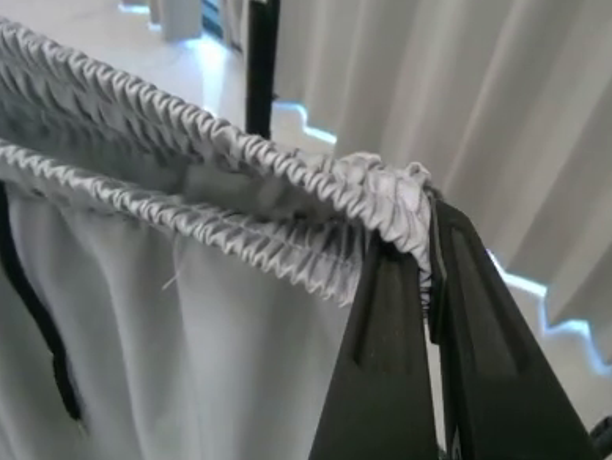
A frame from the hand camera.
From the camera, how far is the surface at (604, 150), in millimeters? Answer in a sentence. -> The z-distance from the camera to the surface at (604, 150) is 1079 millimeters.
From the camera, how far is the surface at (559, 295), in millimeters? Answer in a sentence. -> The z-distance from the camera to the surface at (559, 295) is 1299 millimeters.
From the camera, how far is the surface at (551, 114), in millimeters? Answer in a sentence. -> The z-distance from the camera to the surface at (551, 114) is 1142 millimeters.
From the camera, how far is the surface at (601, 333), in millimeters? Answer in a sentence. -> The z-distance from the camera to the surface at (601, 333) is 1256 millimeters.
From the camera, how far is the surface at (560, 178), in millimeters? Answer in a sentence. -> The z-distance from the camera to the surface at (560, 178) is 1183 millimeters.
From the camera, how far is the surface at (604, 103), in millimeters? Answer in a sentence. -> The z-distance from the camera to the surface at (604, 103) is 1030 millimeters.
